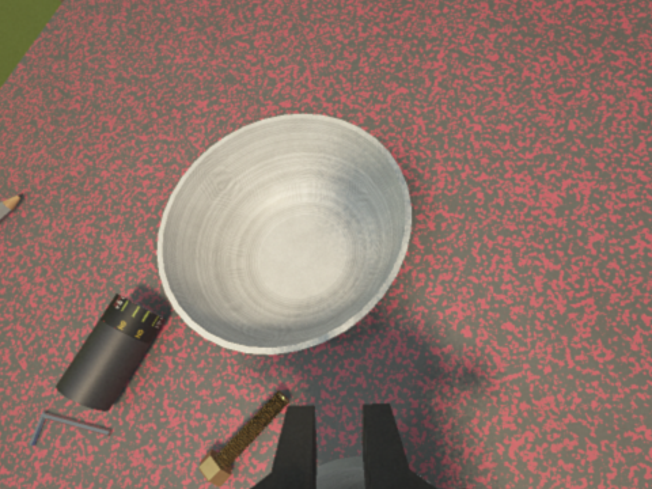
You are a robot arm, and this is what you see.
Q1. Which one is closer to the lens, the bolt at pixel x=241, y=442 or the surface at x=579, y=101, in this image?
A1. bolt at pixel x=241, y=442

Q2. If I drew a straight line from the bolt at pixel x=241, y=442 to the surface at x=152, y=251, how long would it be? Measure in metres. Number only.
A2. 0.146

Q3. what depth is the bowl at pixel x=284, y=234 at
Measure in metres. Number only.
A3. 0.297

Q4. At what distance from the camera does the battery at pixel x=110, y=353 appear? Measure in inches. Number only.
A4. 10.3

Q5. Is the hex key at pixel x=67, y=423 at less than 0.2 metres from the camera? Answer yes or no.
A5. no

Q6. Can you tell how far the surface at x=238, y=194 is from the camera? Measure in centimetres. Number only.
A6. 29.7

